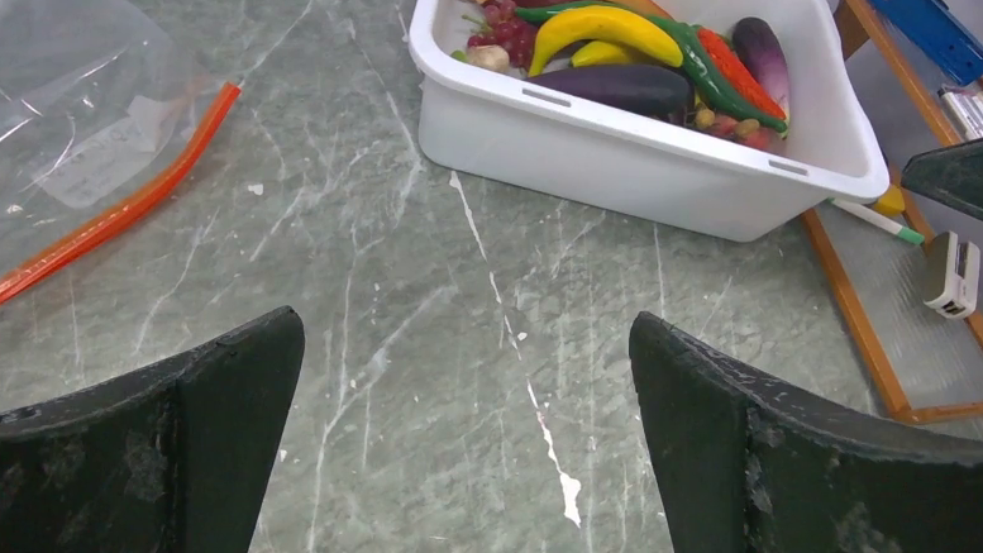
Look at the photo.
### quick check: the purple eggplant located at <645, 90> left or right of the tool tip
right

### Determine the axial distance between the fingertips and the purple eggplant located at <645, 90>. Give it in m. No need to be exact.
0.36

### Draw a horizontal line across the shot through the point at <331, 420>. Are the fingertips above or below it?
above

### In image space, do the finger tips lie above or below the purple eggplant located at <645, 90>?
below

